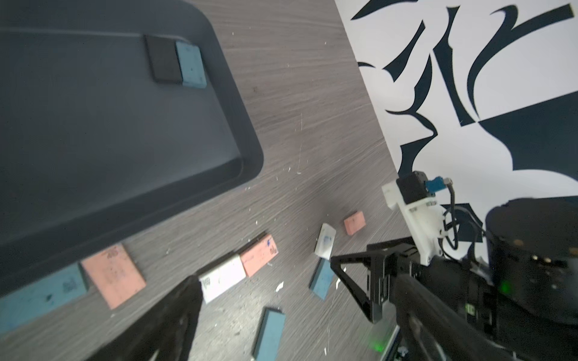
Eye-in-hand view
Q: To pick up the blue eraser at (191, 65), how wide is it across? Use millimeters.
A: 25 mm
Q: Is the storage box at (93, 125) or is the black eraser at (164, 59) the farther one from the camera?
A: The black eraser
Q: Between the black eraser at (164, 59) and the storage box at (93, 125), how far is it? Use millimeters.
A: 90 mm
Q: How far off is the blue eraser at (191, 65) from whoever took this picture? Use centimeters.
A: 22.9 cm
